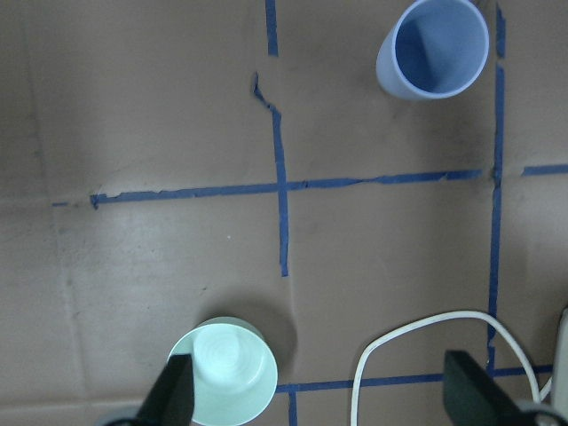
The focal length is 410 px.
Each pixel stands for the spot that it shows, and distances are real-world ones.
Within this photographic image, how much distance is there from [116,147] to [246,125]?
0.457 ft

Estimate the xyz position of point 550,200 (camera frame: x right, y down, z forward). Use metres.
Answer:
(0.290, -0.011, 0.454)

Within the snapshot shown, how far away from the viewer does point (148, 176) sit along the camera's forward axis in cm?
44.0

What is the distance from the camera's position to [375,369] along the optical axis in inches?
19.04

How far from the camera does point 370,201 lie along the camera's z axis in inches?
17.71

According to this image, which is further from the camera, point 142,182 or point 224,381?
point 224,381

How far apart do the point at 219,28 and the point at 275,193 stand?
17.7 centimetres

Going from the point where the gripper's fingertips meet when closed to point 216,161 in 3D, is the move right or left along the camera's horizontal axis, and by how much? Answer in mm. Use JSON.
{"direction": "left", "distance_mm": 88}

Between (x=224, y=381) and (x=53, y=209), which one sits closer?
(x=53, y=209)

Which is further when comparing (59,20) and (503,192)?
(503,192)

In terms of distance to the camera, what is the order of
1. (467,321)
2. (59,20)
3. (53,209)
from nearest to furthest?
(59,20) → (53,209) → (467,321)

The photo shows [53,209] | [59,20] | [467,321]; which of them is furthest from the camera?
[467,321]

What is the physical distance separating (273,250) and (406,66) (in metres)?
0.241

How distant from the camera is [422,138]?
43.9 centimetres

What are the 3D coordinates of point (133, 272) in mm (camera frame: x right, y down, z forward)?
(-174, 69, 458)

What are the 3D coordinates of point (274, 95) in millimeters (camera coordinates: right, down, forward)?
(-15, -120, 428)

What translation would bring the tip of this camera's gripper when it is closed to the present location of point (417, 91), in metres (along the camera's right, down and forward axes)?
(0.093, -0.156, 0.174)

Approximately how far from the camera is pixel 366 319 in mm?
473

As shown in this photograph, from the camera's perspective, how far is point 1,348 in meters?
0.471

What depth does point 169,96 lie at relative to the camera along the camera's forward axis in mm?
426

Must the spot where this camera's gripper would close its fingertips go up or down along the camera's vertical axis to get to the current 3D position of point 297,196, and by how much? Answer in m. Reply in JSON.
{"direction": "up", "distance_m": 0.075}

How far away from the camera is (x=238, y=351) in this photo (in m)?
0.473

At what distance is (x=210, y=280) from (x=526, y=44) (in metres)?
0.421

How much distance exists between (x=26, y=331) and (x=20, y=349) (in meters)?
0.024

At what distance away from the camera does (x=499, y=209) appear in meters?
0.454

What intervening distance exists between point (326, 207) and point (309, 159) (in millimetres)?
56

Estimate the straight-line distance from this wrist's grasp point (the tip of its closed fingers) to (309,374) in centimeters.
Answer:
35.1
